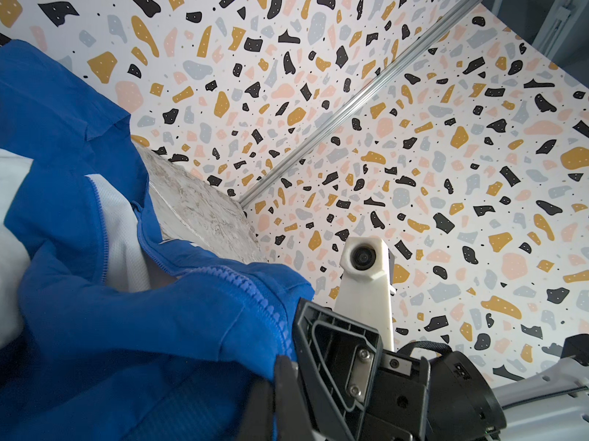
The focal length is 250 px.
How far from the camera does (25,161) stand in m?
0.23

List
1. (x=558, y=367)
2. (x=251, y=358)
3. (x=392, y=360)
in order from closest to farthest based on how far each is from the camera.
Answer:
1. (x=251, y=358)
2. (x=392, y=360)
3. (x=558, y=367)

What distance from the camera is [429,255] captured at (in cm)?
73.0

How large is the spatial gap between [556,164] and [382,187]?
0.40 m

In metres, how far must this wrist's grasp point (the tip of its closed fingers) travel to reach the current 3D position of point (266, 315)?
0.02

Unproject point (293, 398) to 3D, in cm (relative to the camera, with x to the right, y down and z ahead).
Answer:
(-0.1, 4.8, 6.9)

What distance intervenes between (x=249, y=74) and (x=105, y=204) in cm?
46.4

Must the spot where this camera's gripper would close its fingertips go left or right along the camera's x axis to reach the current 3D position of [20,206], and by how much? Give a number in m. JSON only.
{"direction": "left", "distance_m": 0.254}

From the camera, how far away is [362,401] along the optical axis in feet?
0.47

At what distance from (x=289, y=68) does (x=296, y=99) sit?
0.09m

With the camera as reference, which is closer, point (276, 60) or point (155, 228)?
point (155, 228)

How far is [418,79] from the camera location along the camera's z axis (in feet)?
2.74

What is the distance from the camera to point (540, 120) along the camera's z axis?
726 millimetres

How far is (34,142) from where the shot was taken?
248 millimetres

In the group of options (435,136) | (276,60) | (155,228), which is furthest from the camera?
(435,136)

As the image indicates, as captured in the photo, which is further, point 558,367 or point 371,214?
point 371,214

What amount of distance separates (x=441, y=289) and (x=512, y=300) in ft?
0.48

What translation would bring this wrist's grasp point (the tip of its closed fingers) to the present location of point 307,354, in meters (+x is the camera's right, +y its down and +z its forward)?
(0.016, 0.006, 0.028)

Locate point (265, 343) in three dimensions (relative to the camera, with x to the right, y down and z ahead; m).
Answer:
(-0.011, 0.041, 0.085)

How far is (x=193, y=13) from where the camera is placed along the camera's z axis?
0.46 meters

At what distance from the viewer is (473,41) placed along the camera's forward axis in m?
0.80

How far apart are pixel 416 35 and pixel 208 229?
32.54 inches

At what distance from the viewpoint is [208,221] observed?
1.947 ft

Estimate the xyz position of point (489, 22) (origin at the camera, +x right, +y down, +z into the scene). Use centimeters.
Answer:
(55.2, -53.1, 79.8)

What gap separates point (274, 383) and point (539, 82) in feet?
3.31

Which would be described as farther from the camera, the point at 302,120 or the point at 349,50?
the point at 302,120

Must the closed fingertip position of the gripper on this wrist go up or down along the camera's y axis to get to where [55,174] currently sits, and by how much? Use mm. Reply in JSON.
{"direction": "up", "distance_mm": 103}
